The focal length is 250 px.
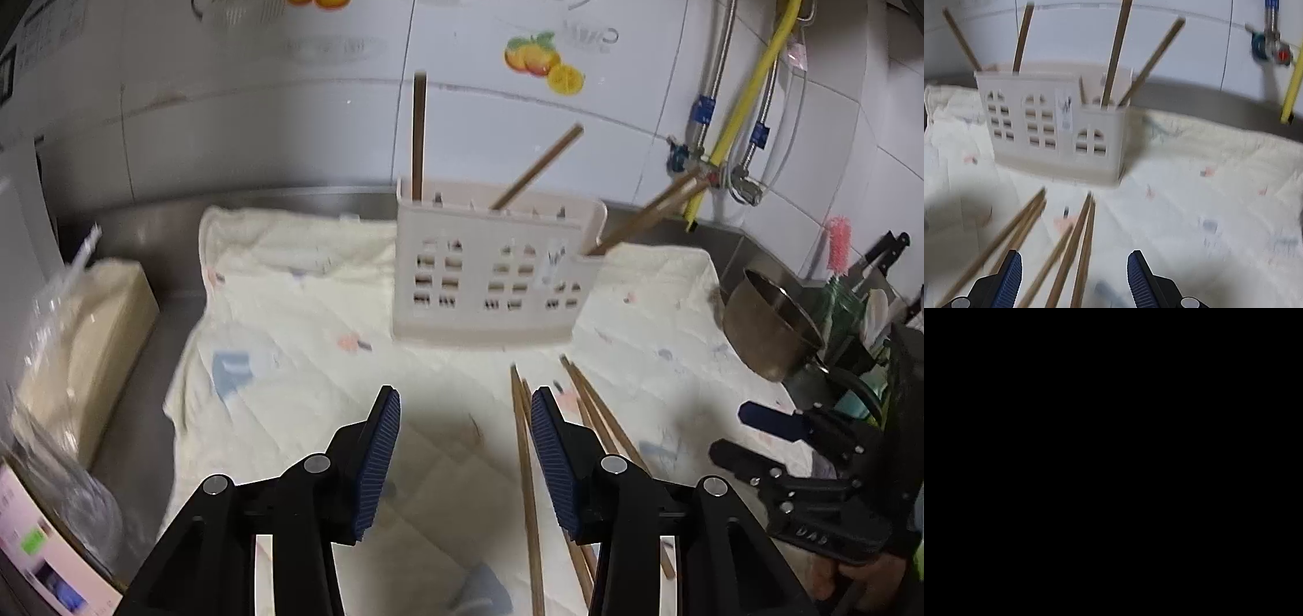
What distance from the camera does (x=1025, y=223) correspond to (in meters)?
0.259

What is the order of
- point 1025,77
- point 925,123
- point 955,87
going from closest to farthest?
point 1025,77
point 955,87
point 925,123

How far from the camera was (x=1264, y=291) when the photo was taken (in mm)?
204

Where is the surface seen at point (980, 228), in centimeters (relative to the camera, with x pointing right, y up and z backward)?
(-14.8, -8.1, -24.8)

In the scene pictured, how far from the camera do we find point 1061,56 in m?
0.386

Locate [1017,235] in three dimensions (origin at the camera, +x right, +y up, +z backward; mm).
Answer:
(-100, -85, -243)

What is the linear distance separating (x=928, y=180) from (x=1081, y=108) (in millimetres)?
256

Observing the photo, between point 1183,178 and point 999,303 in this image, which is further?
point 1183,178

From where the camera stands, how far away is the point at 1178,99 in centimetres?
37.0

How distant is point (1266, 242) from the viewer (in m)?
0.260

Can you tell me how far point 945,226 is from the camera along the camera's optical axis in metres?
0.242

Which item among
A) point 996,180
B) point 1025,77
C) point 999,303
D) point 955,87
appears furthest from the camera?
point 955,87

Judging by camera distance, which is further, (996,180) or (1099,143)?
(996,180)

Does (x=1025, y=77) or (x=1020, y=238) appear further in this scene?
(x=1025, y=77)

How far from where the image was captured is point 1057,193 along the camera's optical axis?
0.307 m

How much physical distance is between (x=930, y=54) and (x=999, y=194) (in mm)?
366

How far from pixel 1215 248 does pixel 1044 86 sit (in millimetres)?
256

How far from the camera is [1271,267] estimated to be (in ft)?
0.751

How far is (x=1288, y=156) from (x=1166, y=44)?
1.011 feet

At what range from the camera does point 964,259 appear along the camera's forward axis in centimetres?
21.0

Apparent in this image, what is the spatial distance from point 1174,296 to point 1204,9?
14.59 inches

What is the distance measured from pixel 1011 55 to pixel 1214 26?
1.084 feet

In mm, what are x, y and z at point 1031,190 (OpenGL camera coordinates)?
(-103, -46, -308)
